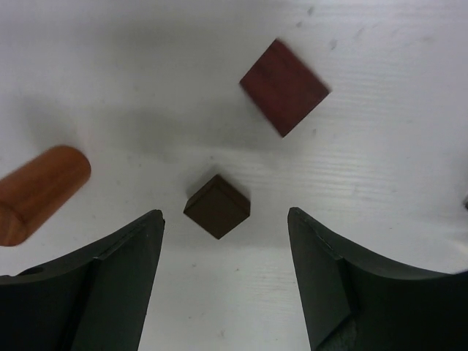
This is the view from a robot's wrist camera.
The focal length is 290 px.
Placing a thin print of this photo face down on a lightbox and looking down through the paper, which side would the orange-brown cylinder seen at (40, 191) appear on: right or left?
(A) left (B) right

(B)

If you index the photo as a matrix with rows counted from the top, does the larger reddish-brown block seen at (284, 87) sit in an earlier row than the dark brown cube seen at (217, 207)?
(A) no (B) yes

(B)

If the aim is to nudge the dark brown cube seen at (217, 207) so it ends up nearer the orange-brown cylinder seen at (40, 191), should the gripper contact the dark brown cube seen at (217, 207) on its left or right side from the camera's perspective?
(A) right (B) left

(A)

